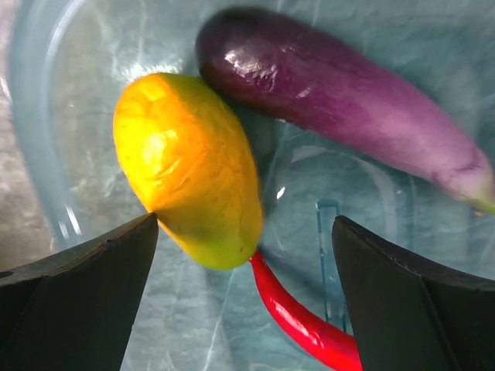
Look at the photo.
### Suppose something hits the purple eggplant on the side next to the yellow fruit at pixel (184, 156). Does the purple eggplant move right or left in the image?
right

### Which side edge of the image does the purple eggplant fail to be nearer to than the yellow fruit at pixel (184, 156), left or right?
left

### Reading the picture upward from its lower edge, which comes last, the purple eggplant or the yellow fruit at pixel (184, 156)?
the purple eggplant

### If y counts upward from the bottom of the image, does min(y of the purple eggplant, y of the yellow fruit at pixel (184, 156)) equal the y of the purple eggplant?
no

